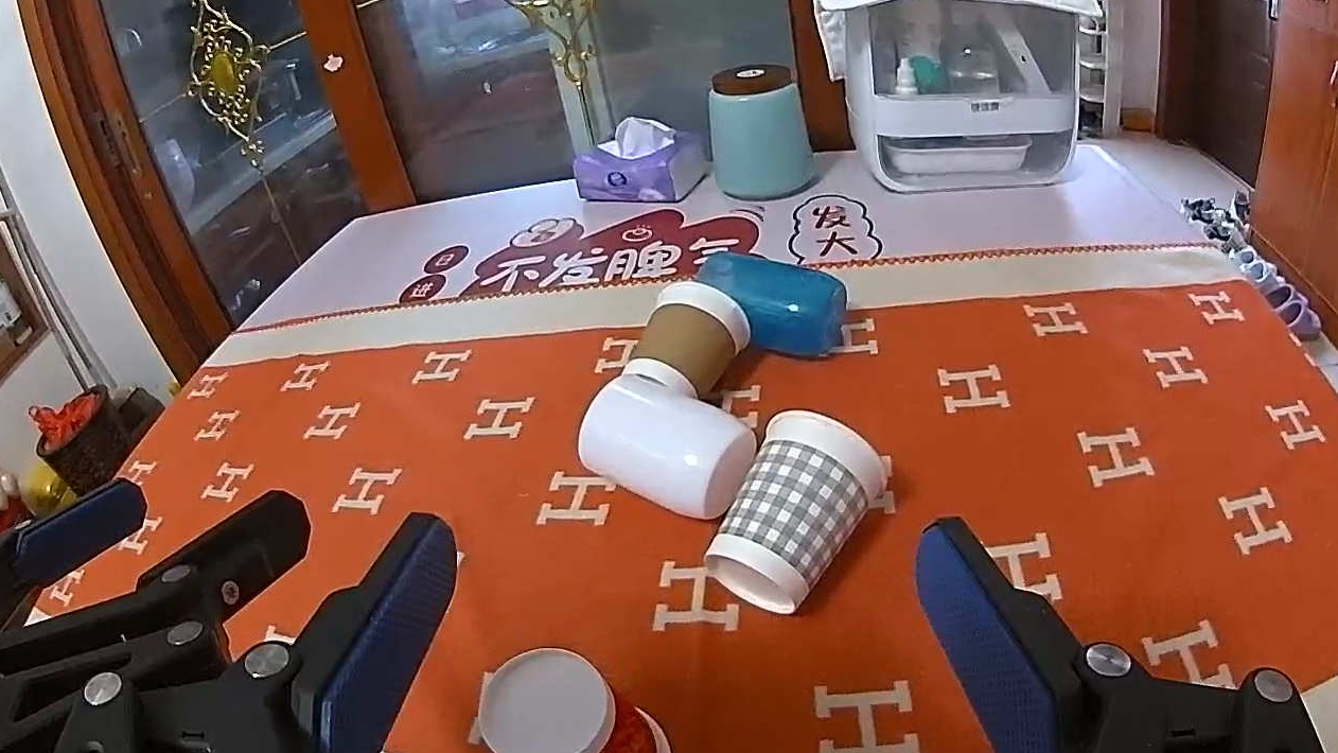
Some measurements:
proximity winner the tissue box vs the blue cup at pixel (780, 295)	blue cup
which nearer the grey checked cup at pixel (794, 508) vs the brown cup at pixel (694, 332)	grey checked cup
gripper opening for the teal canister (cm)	11.2
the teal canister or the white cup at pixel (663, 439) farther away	teal canister
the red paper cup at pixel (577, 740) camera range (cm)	21.2
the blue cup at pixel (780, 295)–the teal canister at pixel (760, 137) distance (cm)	29.3
